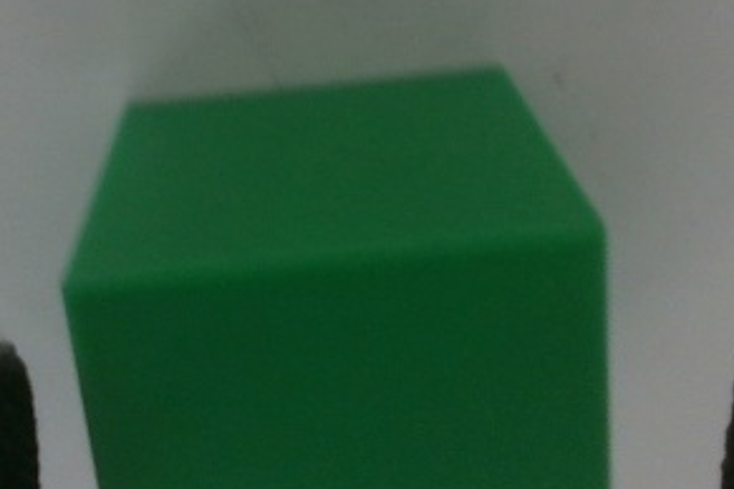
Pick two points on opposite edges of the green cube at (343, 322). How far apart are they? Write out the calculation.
Actual size ~ 5.0 cm
Opposite edges: (69, 322), (606, 322)
Size in the image = 606 - 69 = 537 px
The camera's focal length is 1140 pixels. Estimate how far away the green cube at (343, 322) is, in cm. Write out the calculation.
Distance = focal length * actual size / size in the image = 1140 * 5.0 / 537 = 10.6 cm
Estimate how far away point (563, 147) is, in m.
0.15
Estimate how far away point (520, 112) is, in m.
0.14
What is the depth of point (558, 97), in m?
0.15
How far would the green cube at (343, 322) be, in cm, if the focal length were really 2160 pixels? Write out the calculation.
Distance = focal length * actual size / size in the image = 2160 * 5.0 / 537 = 20.1 cm
